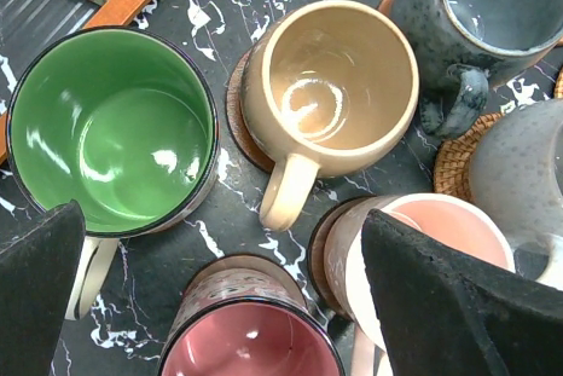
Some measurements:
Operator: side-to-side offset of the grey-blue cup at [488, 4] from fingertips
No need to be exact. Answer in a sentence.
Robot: It comes to 185 millimetres to the right.
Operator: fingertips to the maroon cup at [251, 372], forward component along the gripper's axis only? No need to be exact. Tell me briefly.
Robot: 13 millimetres more.
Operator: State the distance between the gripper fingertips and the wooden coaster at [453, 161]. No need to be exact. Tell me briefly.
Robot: roughly 253 millimetres
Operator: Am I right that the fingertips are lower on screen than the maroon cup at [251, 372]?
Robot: No.
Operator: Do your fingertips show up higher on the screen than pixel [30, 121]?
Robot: No.
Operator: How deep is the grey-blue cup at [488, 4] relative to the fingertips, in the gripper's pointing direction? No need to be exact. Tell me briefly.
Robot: 215 millimetres forward.
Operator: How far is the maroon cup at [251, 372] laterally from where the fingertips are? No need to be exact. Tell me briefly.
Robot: 20 millimetres to the right, approximately.
